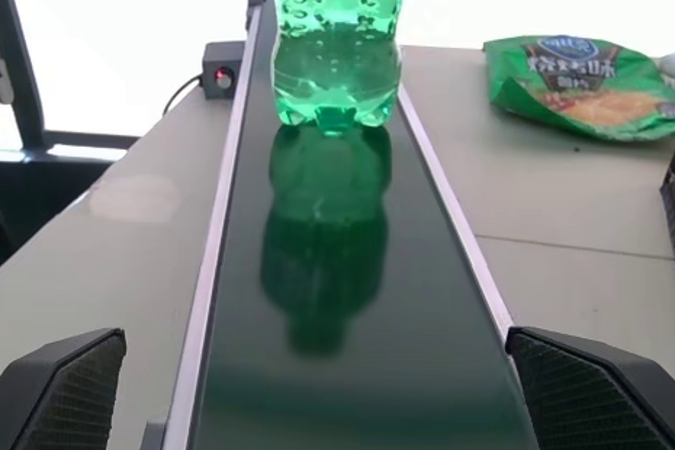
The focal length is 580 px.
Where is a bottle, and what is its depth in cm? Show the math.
Pixel: (337, 28)
Endpoints: (280, 36), (395, 36)
Apparent size = 395 - 280 = 115 px
Real size ~ 5.2 cm
Depth = focal length * real size / apparent size = 580 * 5.2 / 115 = 26.2 cm
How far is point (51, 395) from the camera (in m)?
0.073
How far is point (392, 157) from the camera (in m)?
0.260
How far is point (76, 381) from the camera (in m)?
0.081
